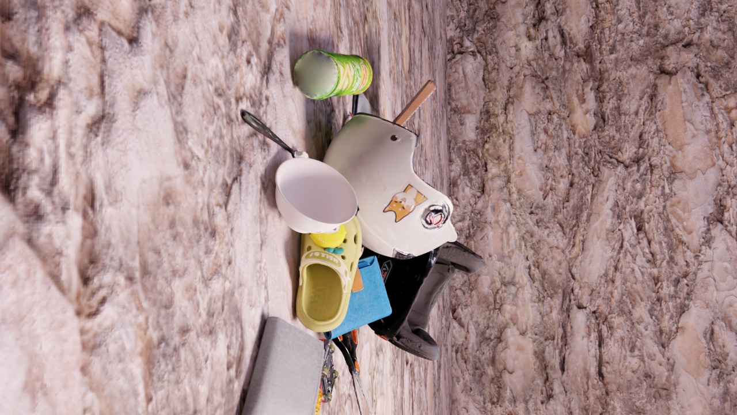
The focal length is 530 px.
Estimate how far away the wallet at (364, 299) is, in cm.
84.3
